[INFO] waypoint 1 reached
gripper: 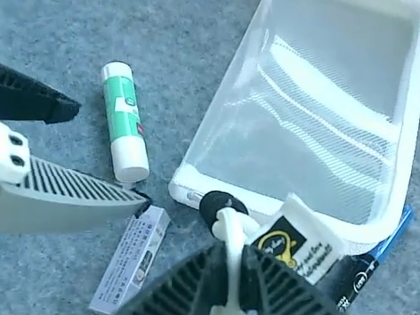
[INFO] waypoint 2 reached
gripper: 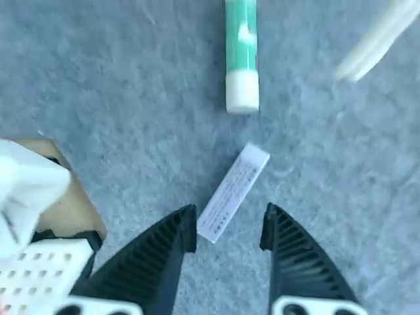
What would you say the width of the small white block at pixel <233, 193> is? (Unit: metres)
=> 0.016 m
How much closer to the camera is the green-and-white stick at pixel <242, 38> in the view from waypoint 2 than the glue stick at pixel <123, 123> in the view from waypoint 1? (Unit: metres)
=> 0.067 m
